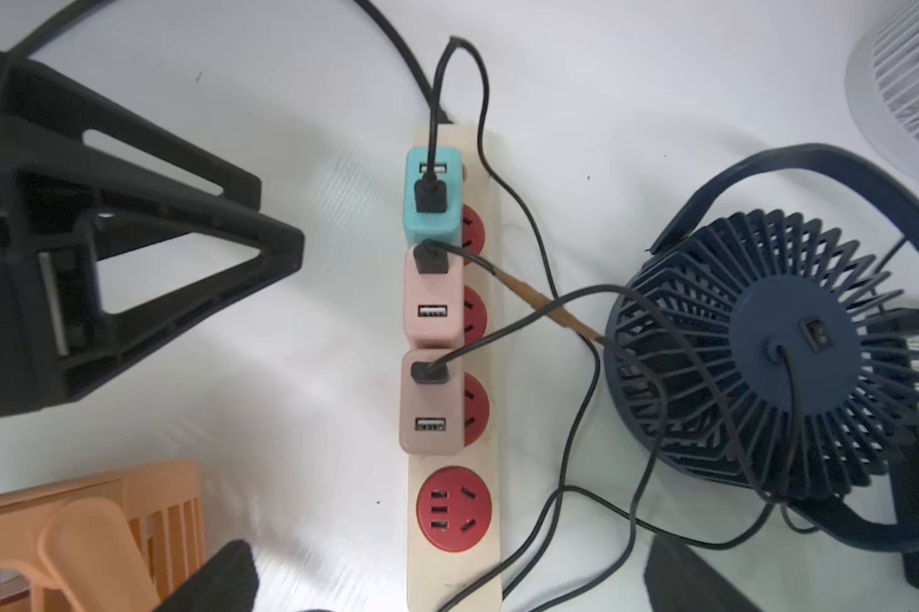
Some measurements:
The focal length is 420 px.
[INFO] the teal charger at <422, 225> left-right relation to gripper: left
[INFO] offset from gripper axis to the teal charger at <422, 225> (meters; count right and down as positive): [-0.013, -0.041]
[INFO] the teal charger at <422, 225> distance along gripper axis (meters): 0.119
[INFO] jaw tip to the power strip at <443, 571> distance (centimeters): 12.5
